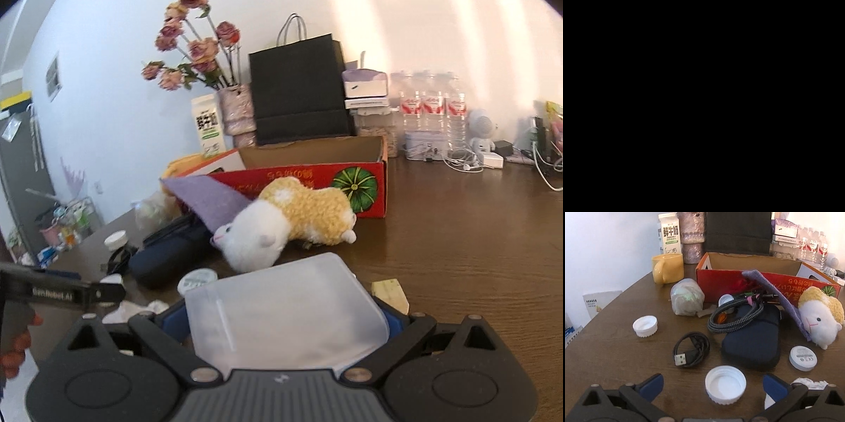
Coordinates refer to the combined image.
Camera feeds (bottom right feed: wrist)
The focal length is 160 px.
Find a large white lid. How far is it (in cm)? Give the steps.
Location: (725, 387)
Endpoints: (704, 385), (746, 385)
Apparent span = 746 − 704 = 42 px
Actual span ≈ 4.2 cm
Distance = focal length × actual span ÷ apparent span = 160 × 4.2 ÷ 42 = 16.0 cm
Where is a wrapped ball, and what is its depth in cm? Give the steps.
Location: (686, 296)
Endpoints: (674, 313), (702, 291)
Apparent span = √((702 − 674)² + (313 − 291)²) = 36 px
Actual span ≈ 6.0 cm
Distance = focal length × actual span ÷ apparent span = 160 × 6.0 ÷ 36 = 26.7 cm
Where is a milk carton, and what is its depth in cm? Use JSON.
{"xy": [669, 233], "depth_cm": 50.8}
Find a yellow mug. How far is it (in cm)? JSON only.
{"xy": [667, 267], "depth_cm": 40.3}
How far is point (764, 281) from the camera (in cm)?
19.7
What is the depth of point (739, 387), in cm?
15.4
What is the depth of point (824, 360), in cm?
19.6
